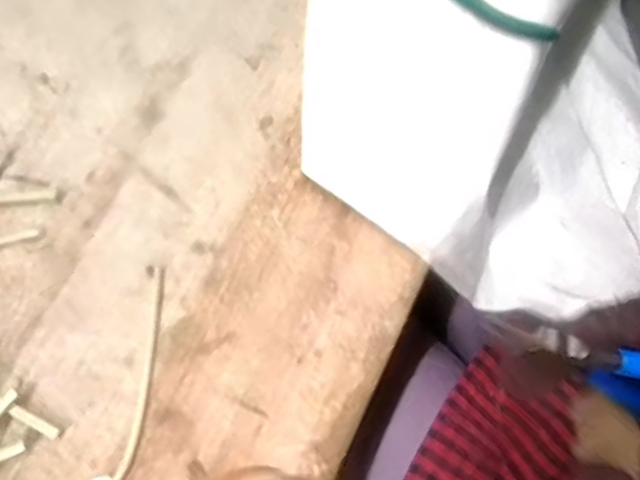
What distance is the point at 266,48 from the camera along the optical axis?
377mm

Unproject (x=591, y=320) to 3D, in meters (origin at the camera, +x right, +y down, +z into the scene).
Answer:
(0.115, 0.034, 0.259)

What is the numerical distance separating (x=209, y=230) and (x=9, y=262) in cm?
11.3

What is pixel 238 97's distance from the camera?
372 mm

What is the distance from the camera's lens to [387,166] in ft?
1.13

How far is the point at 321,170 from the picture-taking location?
34.4 cm

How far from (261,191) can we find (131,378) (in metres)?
0.12

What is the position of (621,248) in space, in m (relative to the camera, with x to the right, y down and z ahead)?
(0.221, 0.007, 0.444)

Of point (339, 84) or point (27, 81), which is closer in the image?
point (339, 84)

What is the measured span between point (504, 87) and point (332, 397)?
0.20 meters

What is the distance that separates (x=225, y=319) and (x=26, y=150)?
0.16 metres

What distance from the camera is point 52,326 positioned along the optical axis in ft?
1.20

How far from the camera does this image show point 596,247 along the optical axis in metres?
0.44

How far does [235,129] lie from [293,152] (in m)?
0.04

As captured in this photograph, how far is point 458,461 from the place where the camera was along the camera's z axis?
42.2 cm

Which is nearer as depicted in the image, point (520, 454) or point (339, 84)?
point (339, 84)

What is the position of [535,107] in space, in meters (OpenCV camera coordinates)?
(0.166, -0.102, 0.464)

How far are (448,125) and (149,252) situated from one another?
18.0 cm

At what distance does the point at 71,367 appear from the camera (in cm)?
35.7

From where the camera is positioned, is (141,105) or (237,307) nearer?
(237,307)

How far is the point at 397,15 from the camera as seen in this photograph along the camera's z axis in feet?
1.17
